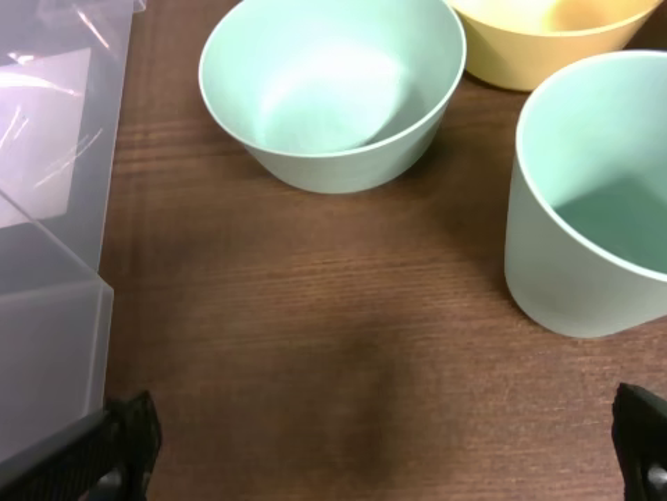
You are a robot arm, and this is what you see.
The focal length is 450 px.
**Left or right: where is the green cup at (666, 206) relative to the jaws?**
right

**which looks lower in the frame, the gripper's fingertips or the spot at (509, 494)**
the spot at (509, 494)

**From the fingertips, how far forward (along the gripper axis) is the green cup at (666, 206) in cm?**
8.6 cm

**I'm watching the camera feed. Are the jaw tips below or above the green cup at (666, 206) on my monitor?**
below

